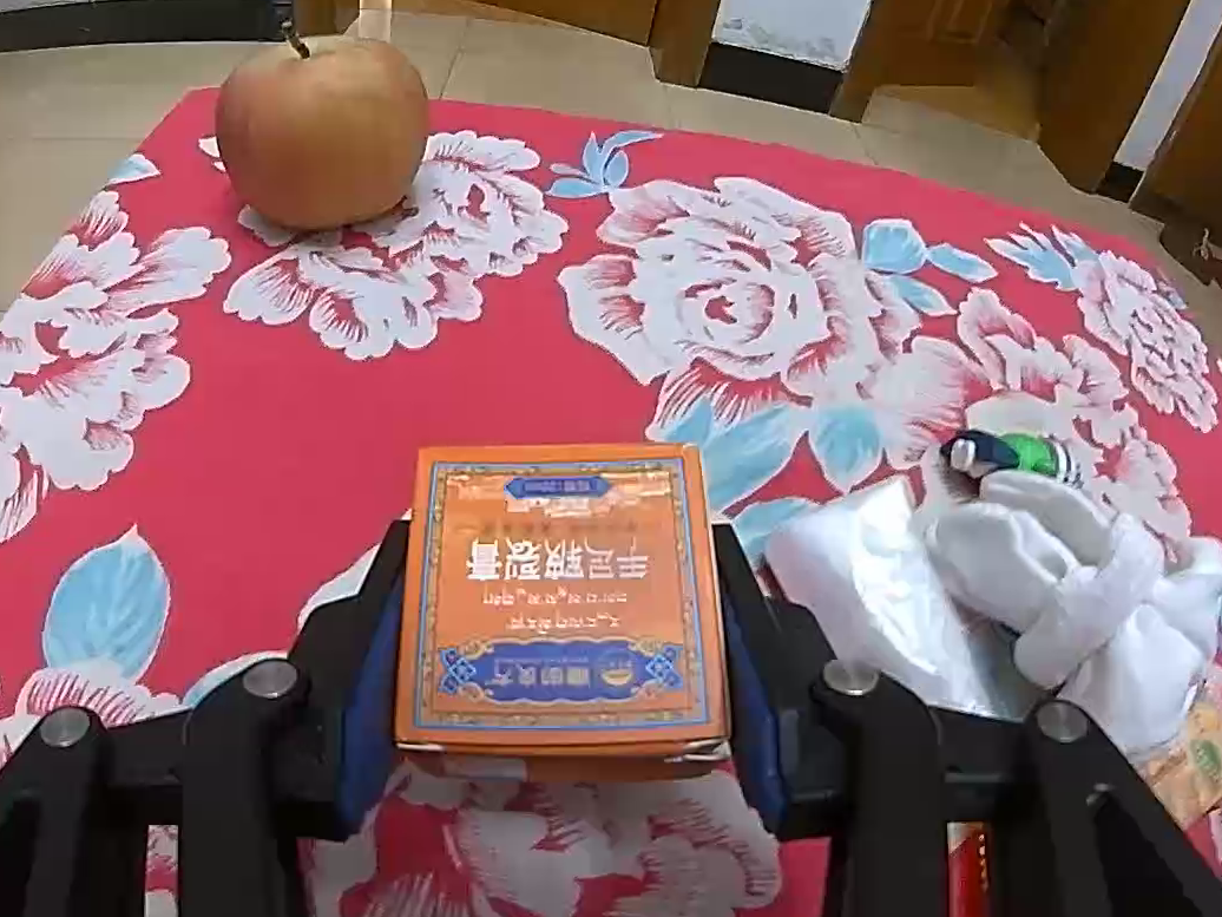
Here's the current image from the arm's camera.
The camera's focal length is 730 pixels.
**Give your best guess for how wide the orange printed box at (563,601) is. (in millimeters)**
around 44 millimeters

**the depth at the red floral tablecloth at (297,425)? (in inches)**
around 7.0 inches

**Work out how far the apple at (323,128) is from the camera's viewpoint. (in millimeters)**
around 199 millimeters

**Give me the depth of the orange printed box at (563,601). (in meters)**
around 0.094 meters

